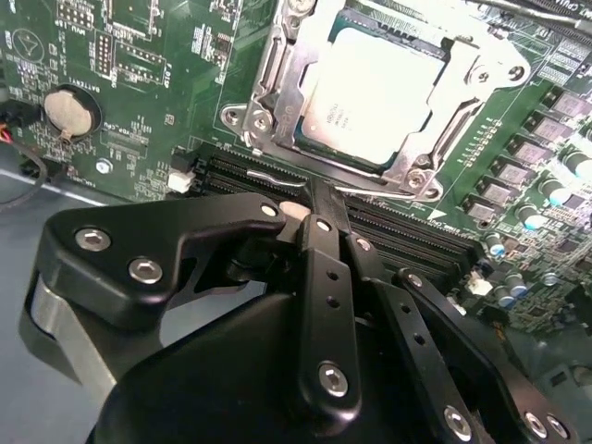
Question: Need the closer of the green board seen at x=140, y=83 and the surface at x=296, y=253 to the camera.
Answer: The surface at x=296, y=253

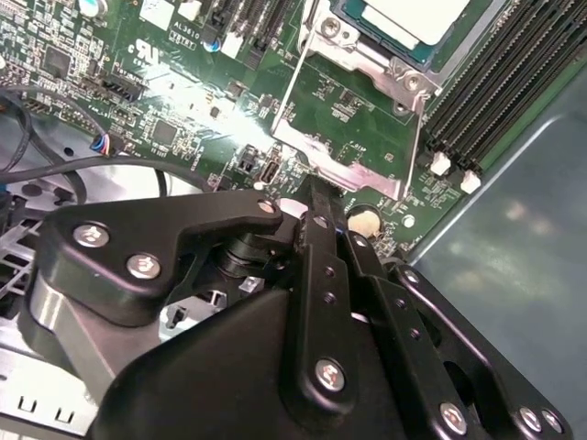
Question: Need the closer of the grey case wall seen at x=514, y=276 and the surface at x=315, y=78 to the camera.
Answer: The surface at x=315, y=78

